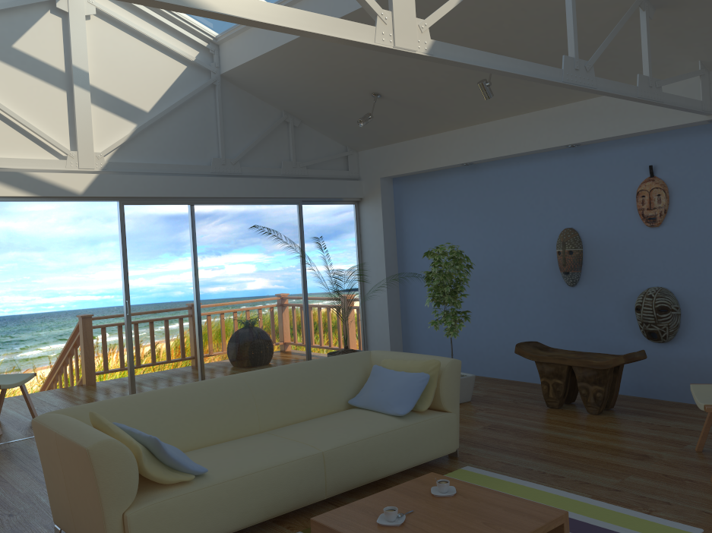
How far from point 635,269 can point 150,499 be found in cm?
436

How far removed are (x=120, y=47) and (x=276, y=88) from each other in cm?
152

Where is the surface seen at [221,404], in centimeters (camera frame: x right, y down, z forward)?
(-79, 81, 398)

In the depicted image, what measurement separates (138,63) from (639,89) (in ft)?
14.4

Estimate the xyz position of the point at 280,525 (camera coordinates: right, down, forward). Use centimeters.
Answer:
(-39, 134, 349)

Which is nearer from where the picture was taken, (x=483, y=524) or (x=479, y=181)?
(x=483, y=524)

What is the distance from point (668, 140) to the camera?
544 cm

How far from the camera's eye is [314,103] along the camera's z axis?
696 cm

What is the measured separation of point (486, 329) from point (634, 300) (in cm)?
161

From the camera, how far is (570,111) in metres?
5.86

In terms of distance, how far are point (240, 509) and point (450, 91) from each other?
13.8ft

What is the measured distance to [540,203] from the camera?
6372mm

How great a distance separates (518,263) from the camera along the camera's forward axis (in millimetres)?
6605

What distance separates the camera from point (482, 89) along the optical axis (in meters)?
5.39

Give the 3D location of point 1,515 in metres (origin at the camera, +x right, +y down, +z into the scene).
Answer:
(-2.03, 1.43, 3.85)

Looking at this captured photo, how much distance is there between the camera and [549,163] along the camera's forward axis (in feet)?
20.6

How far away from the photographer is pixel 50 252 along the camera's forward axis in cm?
1183

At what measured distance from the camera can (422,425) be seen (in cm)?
412

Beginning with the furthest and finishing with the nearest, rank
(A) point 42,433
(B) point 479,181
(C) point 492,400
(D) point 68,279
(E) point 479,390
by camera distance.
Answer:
(D) point 68,279
(B) point 479,181
(E) point 479,390
(C) point 492,400
(A) point 42,433

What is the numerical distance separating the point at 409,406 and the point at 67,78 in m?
4.16

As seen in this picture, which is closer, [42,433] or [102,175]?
[42,433]

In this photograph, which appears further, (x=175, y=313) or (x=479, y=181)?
(x=479, y=181)

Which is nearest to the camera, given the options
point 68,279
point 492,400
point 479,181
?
point 492,400
